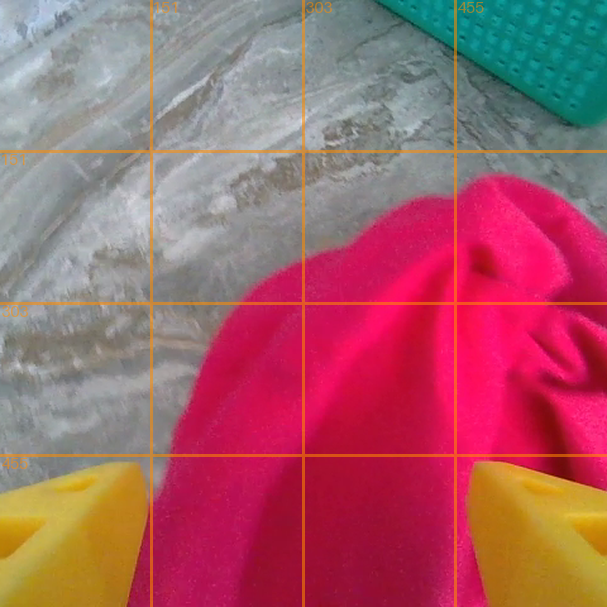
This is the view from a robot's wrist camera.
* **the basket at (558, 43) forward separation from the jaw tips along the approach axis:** 24 cm
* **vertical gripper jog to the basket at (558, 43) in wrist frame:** up 8 cm
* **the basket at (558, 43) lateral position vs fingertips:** right 14 cm
